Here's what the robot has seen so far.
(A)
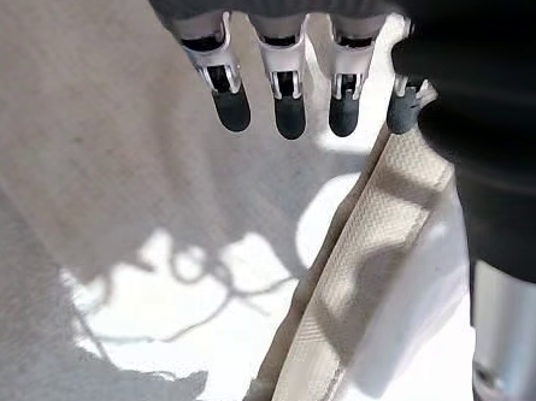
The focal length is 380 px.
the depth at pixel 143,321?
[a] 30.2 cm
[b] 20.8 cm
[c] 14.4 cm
[a]
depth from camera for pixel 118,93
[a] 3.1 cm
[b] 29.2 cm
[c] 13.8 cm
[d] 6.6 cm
[b]
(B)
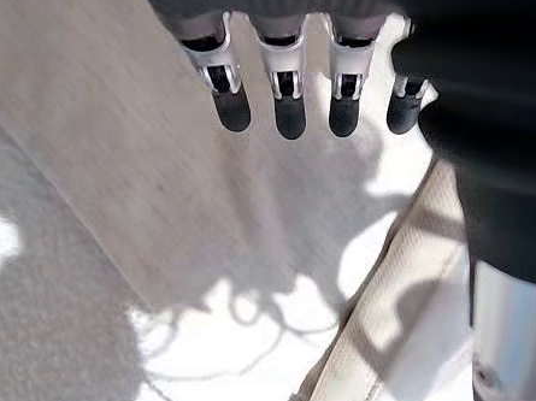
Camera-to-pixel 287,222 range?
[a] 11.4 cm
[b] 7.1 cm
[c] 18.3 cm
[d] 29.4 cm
[d]
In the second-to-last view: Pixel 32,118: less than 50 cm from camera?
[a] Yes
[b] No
[a]
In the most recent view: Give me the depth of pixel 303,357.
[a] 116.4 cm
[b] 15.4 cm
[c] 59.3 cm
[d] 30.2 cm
[d]
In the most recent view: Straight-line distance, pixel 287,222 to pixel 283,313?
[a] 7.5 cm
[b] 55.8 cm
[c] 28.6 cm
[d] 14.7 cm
[a]
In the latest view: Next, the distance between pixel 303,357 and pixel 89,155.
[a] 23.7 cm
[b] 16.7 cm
[a]
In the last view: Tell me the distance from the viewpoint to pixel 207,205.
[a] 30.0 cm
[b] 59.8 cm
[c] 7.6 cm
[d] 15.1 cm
[a]
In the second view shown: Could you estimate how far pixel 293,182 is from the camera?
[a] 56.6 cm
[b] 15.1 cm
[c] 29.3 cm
[c]
